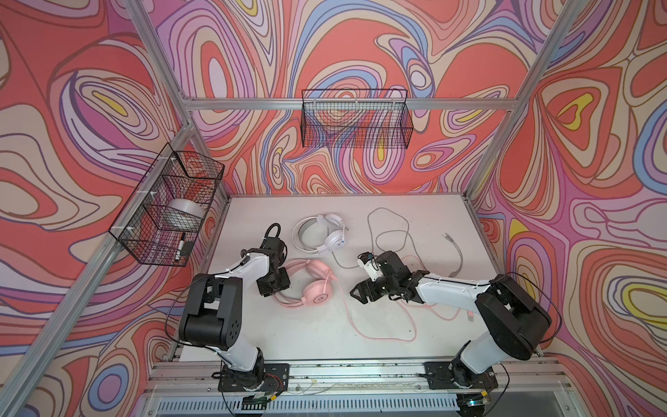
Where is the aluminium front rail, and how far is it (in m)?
(389, 378), 0.754 m
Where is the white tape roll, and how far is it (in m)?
(179, 214), 0.711 m
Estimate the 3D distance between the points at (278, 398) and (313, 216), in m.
0.64
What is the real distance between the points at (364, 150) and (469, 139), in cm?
44.4
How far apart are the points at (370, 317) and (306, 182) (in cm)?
68.3
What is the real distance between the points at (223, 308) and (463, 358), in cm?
58.1
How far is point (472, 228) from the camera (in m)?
1.13
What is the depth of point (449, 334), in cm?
83.2
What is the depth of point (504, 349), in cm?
48.2
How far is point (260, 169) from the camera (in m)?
1.17
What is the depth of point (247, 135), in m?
1.04
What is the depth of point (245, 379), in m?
0.68
